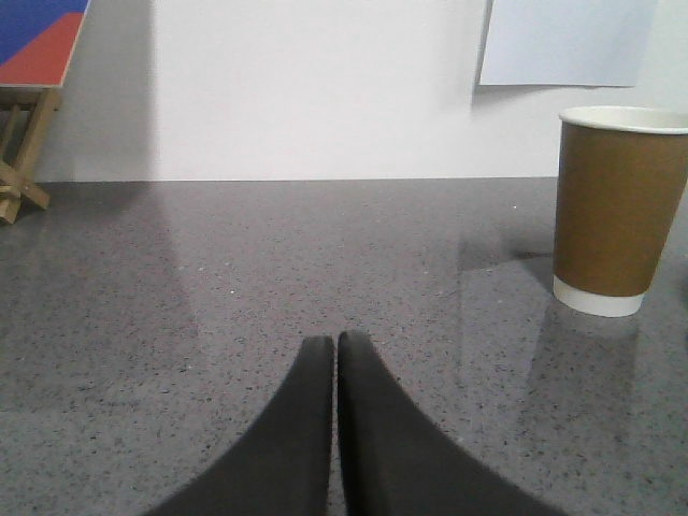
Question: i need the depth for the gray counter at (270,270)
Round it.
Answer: 0.41 metres

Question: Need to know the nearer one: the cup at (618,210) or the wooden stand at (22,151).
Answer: the cup

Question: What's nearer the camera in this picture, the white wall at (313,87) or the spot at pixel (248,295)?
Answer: the spot at pixel (248,295)

